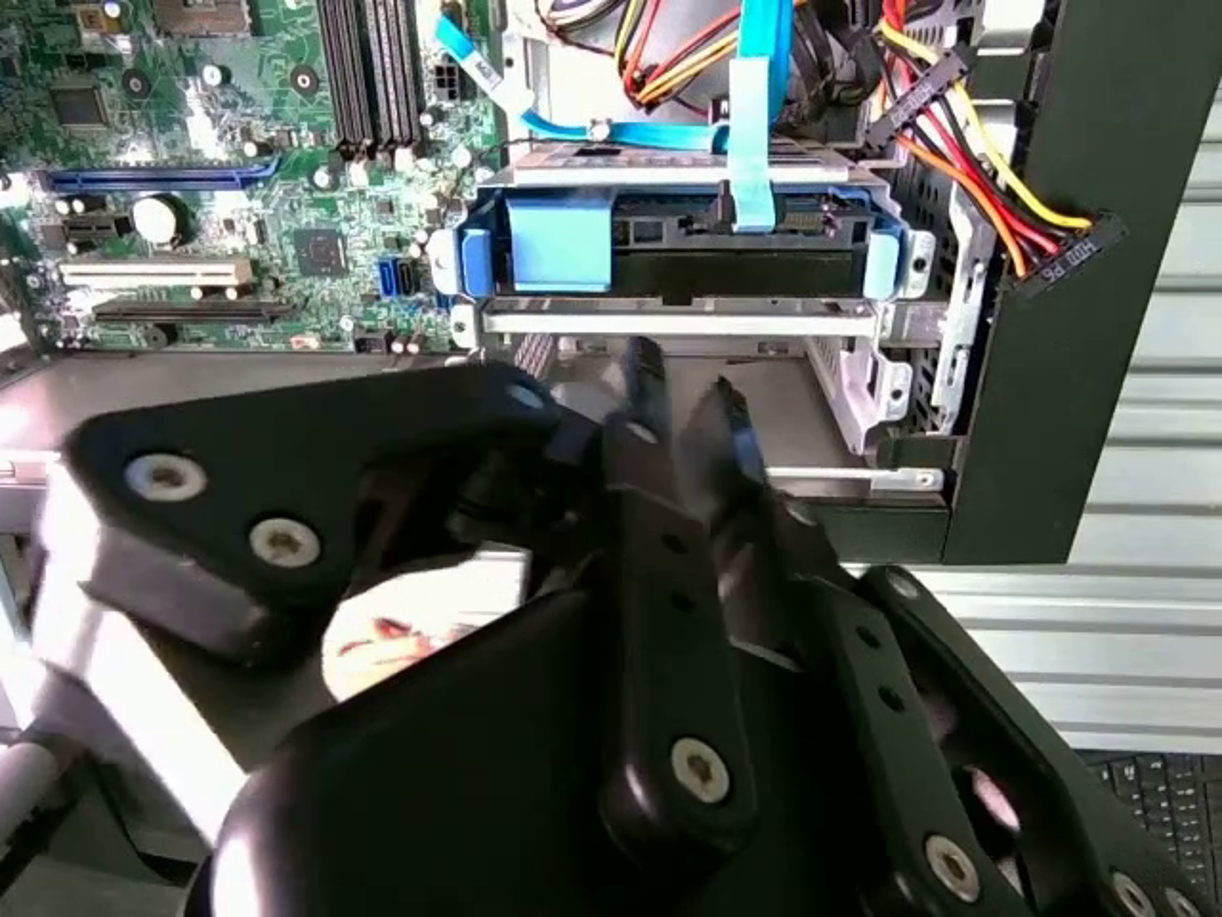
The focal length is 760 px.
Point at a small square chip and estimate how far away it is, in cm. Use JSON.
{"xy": [319, 247], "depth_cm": 34.9}
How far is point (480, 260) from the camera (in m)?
0.20
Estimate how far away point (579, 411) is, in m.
0.12
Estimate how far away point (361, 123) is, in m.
0.32
